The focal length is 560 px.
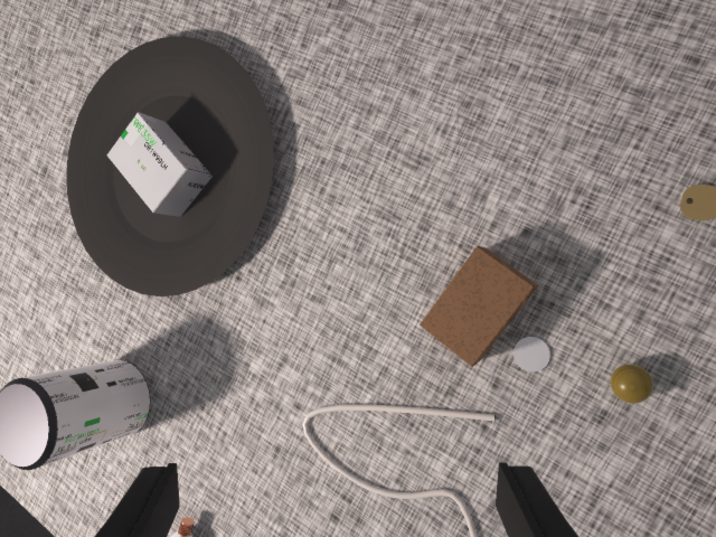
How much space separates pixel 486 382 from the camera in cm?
41.7

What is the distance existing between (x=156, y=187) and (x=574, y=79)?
13.68 inches

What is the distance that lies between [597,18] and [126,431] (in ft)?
1.70

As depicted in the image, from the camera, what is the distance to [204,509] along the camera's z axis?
0.51m

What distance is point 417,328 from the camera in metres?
0.44

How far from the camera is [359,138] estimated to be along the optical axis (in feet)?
1.50

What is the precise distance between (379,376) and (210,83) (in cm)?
30.0

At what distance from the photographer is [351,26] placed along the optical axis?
461mm

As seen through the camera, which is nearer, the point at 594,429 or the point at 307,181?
the point at 594,429

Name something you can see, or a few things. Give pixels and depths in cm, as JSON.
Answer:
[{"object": "ball", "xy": [631, 384], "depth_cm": 35.7}, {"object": "box", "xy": [478, 305], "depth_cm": 38.2}, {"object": "coin", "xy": [531, 354], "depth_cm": 40.2}, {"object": "can", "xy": [71, 412], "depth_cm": 44.9}, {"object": "plate", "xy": [209, 129], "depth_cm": 50.8}]

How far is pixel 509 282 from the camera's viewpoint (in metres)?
0.37

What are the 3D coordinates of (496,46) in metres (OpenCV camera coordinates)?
(0.104, -0.166, 0.416)

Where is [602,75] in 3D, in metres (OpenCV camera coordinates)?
(0.171, -0.135, 0.389)

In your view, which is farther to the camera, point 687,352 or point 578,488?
point 578,488

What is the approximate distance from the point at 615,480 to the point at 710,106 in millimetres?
258

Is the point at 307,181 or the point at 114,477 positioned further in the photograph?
the point at 114,477

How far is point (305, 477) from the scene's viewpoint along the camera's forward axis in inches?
18.58

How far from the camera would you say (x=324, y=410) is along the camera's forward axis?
461 mm
